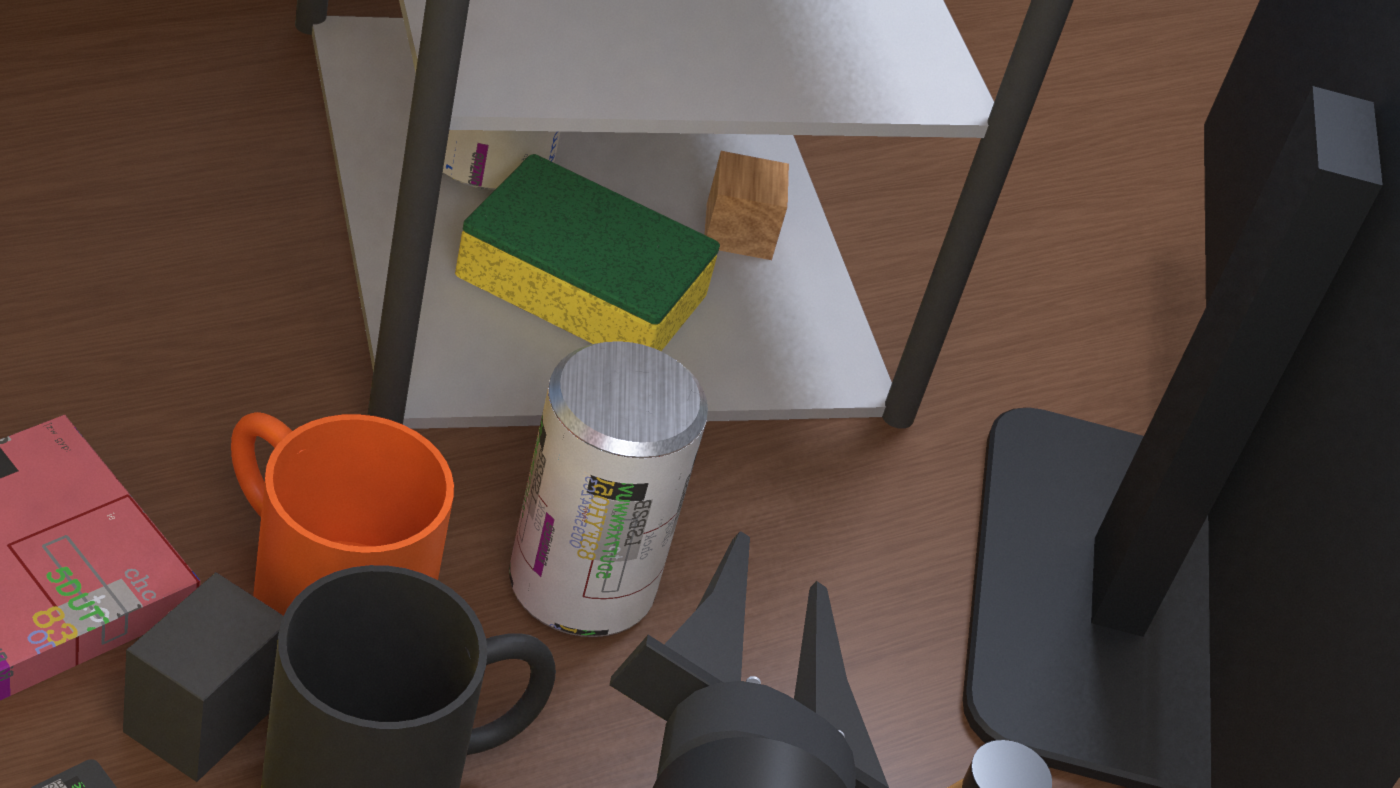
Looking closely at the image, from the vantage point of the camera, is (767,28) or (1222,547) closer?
(1222,547)

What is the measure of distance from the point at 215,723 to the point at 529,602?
15.7cm

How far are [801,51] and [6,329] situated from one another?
38.7 cm

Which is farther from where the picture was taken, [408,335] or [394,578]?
[408,335]

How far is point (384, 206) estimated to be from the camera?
1.145 m

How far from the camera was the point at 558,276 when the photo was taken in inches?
42.69

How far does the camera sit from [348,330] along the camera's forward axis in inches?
42.74

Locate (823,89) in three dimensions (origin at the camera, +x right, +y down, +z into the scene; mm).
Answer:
(54, -133, 987)

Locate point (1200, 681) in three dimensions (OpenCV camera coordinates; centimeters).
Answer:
(22.7, 13.0, 102.1)

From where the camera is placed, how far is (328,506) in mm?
967

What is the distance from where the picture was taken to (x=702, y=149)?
123.2cm

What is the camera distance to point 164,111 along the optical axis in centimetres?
117.4

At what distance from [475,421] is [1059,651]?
289 millimetres

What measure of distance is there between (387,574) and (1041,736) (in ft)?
1.000

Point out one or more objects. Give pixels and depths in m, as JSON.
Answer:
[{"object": "can", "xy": [606, 487], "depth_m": 0.910}, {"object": "sponge", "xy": [585, 257], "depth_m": 1.092}]

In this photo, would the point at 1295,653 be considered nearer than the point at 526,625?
Yes

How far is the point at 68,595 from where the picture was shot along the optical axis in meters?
0.914

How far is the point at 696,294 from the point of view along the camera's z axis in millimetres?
1120
